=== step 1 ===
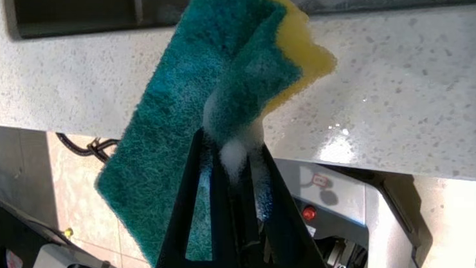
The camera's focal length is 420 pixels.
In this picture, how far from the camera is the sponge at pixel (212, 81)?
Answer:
118 millimeters
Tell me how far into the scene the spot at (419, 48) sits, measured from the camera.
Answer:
263 millimeters
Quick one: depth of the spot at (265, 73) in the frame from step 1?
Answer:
106 millimeters
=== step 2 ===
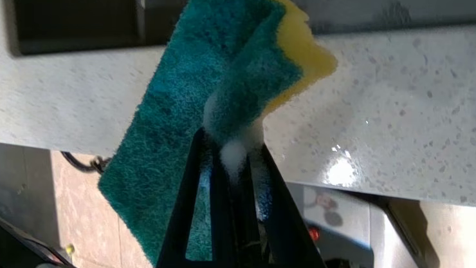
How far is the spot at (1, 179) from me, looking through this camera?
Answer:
1947 millimeters
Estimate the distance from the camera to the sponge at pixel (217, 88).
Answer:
117 millimeters
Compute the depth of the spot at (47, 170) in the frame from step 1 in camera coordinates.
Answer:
1762 millimeters
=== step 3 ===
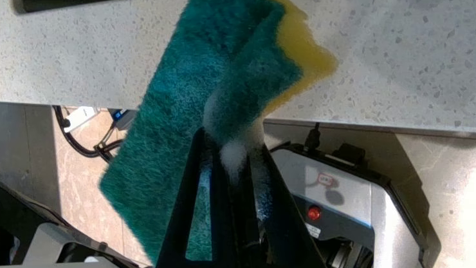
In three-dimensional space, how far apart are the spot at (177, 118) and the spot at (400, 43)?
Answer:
189 millimeters
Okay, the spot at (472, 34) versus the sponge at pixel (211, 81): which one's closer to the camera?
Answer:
The sponge at pixel (211, 81)
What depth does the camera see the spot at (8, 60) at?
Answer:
462 millimeters
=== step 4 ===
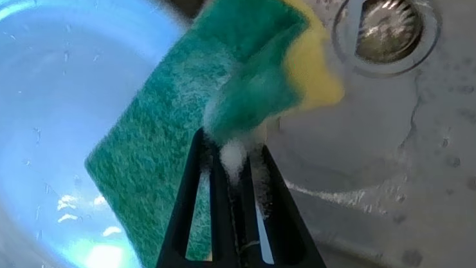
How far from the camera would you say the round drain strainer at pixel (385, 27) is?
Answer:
492 millimeters
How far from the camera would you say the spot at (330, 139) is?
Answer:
500 millimeters
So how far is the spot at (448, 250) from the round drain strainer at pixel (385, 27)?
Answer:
249 millimeters
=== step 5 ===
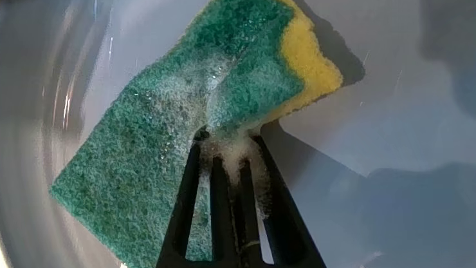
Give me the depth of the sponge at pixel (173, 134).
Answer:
130 millimeters
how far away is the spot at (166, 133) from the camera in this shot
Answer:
131 millimeters
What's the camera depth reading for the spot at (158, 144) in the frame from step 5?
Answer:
132 millimeters
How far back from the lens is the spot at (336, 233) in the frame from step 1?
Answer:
948 millimeters
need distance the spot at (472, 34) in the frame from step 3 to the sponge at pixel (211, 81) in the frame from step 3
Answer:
194 millimeters
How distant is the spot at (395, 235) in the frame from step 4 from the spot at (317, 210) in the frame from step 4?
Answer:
86 millimeters
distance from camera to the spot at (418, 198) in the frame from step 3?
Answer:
1072 millimeters
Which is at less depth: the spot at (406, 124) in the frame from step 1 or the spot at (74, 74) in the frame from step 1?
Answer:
The spot at (406, 124) in the frame from step 1
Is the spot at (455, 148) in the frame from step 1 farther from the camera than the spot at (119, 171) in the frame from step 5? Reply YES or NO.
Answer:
YES
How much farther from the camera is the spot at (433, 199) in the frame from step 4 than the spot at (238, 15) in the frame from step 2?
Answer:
352 millimeters
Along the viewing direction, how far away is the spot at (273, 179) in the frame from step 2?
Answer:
108 millimeters
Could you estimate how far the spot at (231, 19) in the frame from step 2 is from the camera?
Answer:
113 millimeters
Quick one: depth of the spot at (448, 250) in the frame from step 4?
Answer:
456 millimeters
